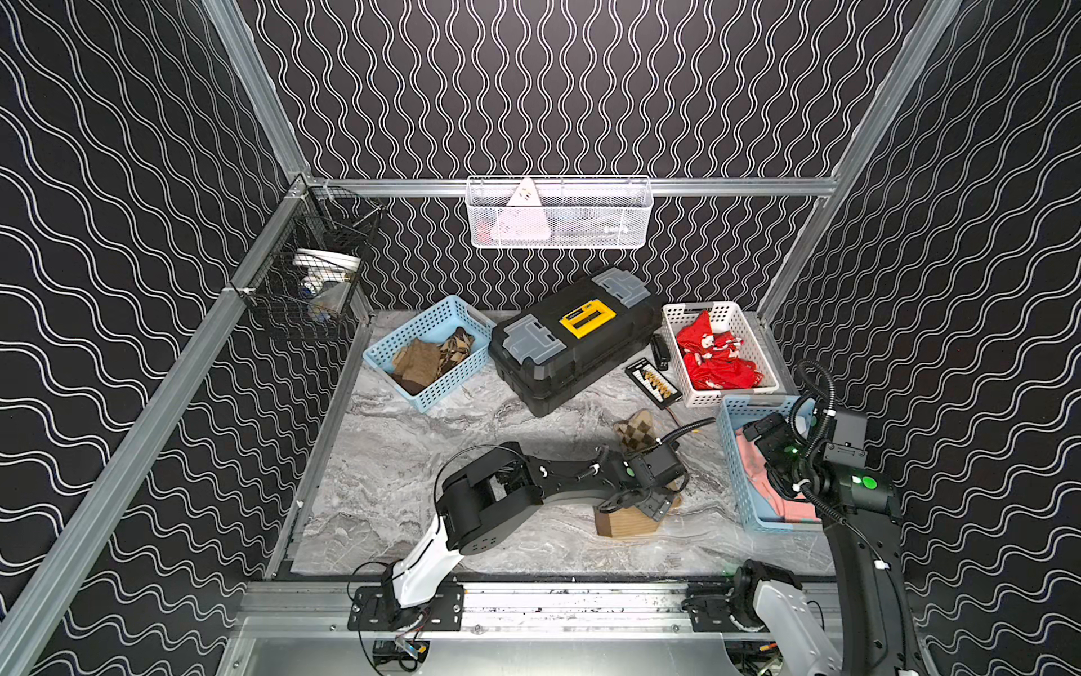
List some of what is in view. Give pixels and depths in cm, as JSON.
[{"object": "red santa sock", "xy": [698, 348], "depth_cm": 103.4}, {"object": "tan argyle sock", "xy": [458, 347], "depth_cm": 106.4}, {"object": "red white striped sock", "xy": [715, 372], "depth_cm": 100.1}, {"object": "brown sock", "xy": [415, 365], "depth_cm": 100.5}, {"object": "black toolbox yellow handle", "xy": [533, 351], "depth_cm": 90.9}, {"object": "black stapler", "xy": [660, 350], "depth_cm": 110.2}]
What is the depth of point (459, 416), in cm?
101.2
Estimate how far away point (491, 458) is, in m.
0.535
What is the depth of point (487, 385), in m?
1.074
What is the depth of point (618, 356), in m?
1.003
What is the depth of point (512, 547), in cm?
83.0
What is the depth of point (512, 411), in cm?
102.7
